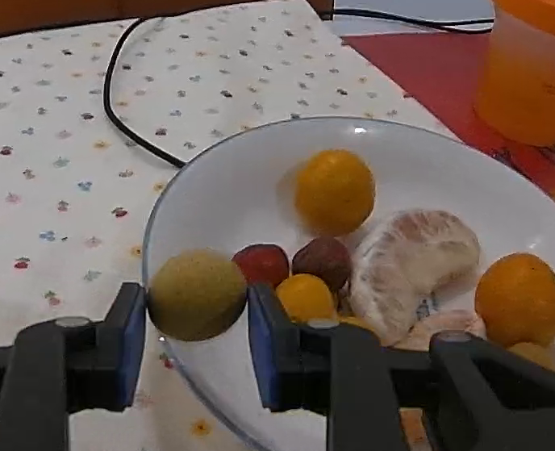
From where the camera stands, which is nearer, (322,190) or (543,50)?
(322,190)

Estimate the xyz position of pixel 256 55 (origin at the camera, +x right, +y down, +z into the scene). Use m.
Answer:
(-0.014, -0.126, 0.433)

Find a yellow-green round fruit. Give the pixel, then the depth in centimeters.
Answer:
[197, 296], 14.0 centimeters

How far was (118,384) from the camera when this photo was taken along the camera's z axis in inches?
3.88

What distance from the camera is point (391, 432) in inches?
2.91

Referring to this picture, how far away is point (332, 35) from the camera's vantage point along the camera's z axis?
478 millimetres

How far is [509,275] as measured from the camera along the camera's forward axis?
9.33 inches

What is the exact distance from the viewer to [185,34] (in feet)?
1.416

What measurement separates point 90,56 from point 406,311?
285mm

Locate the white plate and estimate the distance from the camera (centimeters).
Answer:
(465,155), 30.6 centimeters

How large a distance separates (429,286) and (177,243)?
0.365 feet

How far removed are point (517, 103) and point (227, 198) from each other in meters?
0.242

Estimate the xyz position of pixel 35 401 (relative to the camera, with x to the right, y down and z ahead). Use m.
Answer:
(-0.032, 0.025, 0.075)

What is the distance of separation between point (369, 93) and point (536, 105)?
0.398ft

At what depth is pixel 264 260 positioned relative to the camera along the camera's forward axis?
0.796ft

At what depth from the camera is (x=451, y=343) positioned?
102 millimetres

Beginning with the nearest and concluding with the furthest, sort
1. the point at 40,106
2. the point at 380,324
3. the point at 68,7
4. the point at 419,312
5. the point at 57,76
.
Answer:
1. the point at 380,324
2. the point at 419,312
3. the point at 40,106
4. the point at 57,76
5. the point at 68,7

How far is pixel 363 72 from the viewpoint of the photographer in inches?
17.14

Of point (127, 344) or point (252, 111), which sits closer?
point (127, 344)
